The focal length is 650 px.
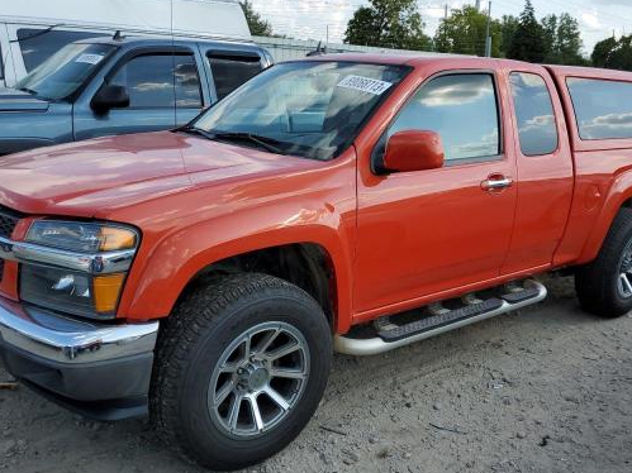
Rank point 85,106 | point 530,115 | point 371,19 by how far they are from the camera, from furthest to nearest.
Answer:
point 371,19 > point 85,106 > point 530,115

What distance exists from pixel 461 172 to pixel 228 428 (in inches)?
69.8

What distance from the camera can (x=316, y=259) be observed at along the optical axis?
3.11m

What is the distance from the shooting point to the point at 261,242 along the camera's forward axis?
2.75m

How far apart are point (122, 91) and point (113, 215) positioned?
3.43 meters

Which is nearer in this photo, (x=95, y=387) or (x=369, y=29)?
(x=95, y=387)

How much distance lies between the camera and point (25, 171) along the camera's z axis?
2.98m

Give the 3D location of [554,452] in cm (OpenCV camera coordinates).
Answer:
(116, 105, 310)

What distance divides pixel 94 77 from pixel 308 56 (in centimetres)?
237

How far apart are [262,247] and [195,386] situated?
2.08 feet

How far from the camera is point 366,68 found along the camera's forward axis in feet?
11.8

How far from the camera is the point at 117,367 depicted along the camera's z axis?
7.99 feet

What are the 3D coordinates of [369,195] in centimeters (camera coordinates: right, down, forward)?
(25, -19, 309)

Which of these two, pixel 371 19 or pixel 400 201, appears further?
pixel 371 19

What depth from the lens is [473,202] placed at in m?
3.50

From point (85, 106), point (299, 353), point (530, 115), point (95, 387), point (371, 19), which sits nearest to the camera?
point (95, 387)

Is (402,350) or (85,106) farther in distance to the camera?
(85,106)

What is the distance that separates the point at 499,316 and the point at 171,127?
3388 mm

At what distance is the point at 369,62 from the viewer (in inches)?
144

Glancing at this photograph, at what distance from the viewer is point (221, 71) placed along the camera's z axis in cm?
650

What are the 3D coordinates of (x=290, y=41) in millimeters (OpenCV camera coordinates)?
(-795, -6211, 20963)

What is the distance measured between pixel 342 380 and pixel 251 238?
141 cm

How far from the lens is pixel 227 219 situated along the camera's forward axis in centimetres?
265
